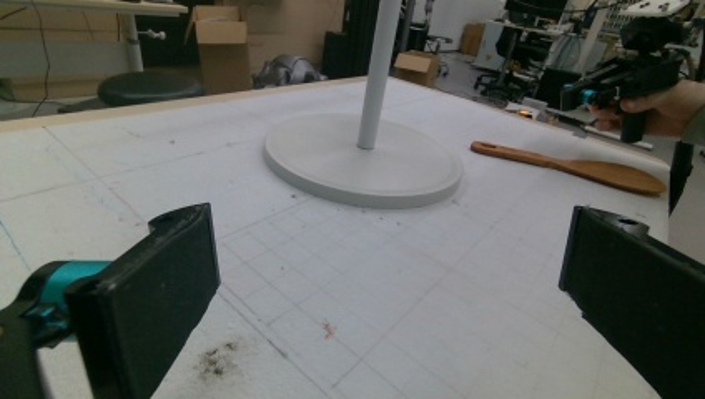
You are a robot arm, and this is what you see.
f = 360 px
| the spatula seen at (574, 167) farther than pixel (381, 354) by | 11 inches |
